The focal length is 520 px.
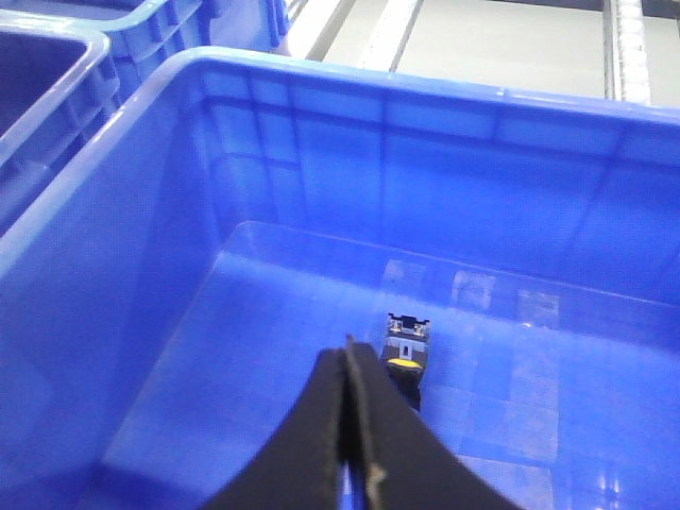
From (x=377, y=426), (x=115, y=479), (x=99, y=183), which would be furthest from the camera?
(x=115, y=479)

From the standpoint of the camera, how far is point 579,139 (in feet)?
0.96

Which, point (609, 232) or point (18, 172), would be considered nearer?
point (18, 172)

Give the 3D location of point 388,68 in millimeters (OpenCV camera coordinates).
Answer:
(50, -199, 593)

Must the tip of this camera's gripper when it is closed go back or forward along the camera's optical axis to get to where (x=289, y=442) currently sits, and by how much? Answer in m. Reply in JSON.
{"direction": "back", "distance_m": 0.040}

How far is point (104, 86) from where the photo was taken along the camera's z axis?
0.35 m

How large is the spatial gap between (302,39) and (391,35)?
110mm

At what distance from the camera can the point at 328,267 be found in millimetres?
410

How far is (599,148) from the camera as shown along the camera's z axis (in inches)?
11.54

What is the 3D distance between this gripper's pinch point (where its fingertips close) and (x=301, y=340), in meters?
0.26

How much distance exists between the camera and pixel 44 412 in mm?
265

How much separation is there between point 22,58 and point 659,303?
0.49 meters

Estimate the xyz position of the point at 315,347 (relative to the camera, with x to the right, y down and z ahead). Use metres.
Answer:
(-0.021, 0.073, 0.368)

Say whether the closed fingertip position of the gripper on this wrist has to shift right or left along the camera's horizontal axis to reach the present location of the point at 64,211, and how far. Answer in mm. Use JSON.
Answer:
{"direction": "left", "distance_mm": 137}

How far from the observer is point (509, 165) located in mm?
320

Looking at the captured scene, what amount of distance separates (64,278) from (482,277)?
10.96 inches

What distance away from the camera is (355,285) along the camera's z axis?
39.8 centimetres

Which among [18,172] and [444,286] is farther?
[444,286]

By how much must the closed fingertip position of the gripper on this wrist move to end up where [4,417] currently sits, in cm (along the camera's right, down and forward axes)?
(-15.7, 4.8, 12.4)

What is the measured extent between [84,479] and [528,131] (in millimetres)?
327

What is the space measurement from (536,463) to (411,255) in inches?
6.59

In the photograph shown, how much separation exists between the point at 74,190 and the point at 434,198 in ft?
0.72

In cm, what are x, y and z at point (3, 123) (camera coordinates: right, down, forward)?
(-29.2, -10.3, 45.1)

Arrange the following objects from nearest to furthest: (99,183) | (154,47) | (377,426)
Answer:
(377,426), (99,183), (154,47)

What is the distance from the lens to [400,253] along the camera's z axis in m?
0.41

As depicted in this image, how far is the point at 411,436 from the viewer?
0.08m

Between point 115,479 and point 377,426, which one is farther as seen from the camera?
point 115,479
